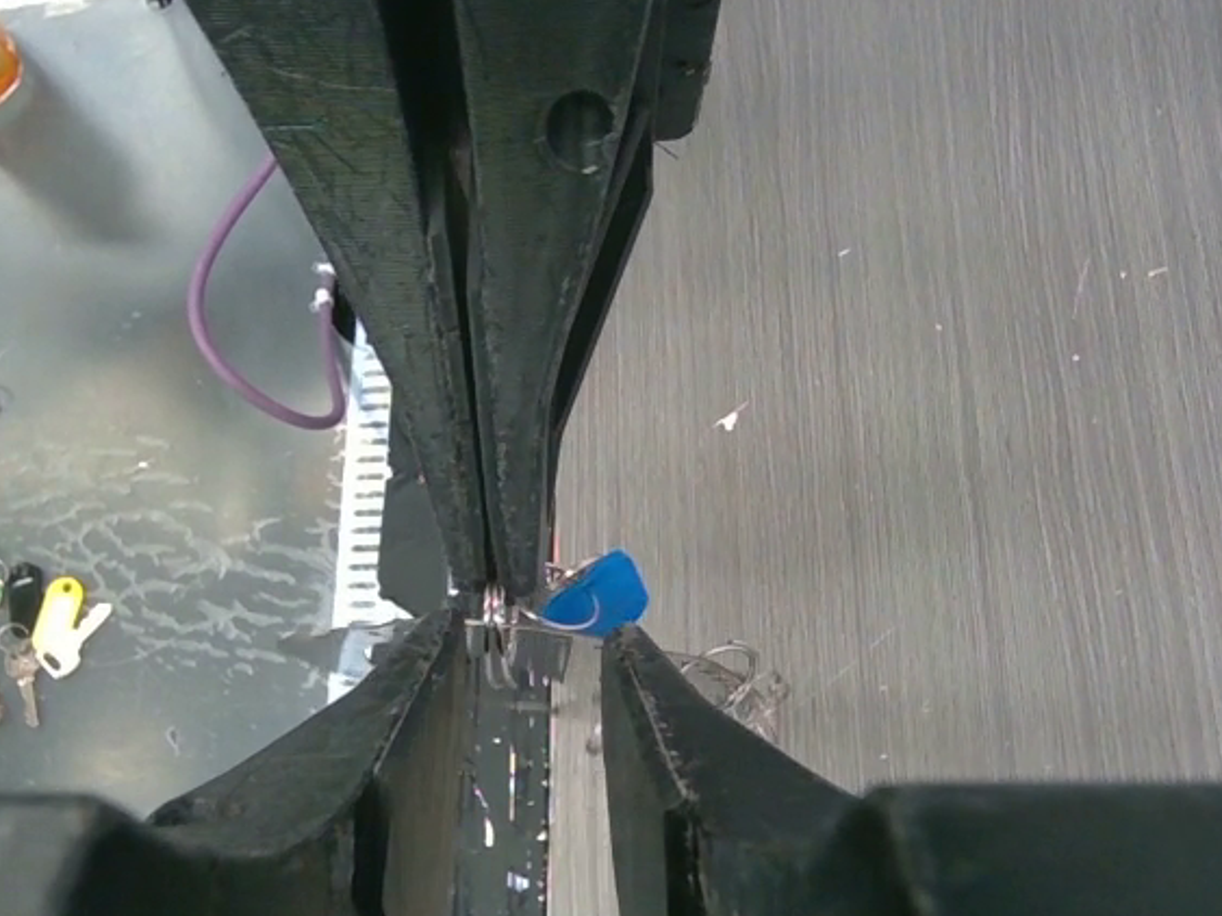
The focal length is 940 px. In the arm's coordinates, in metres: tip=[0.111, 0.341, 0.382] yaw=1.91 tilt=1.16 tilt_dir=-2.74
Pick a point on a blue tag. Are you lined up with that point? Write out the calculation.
Blue tag: at (602, 598)
Where the gripper would land if lowered straight down: (643, 745)
Offset right in the image ≈ 0.009 m, after correcting for the viewing angle (in raw pixels, the point is left of the landing spot)
Offset up in the image ≈ 0.012 m
Image right, in the arm's axes = (cos(yaw), sin(yaw)) = (cos(1.91), sin(1.91)) = (-0.333, 0.943)
Image up, in the arm's axes = (-sin(yaw), cos(yaw)) = (-0.943, -0.333)
Move = offset right × image right + offset up × image up = 0.009 × (-0.333, 0.943) + 0.012 × (-0.943, -0.333) = (-0.014, 0.004) m
Goal = tip + move = (0.111, 0.341) + (-0.014, 0.004) = (0.097, 0.345) m
Distance to move = √((-0.014)² + 0.004²) = 0.015 m
Lined up (within 0.02 m)? 0.015 < 0.02, so yes
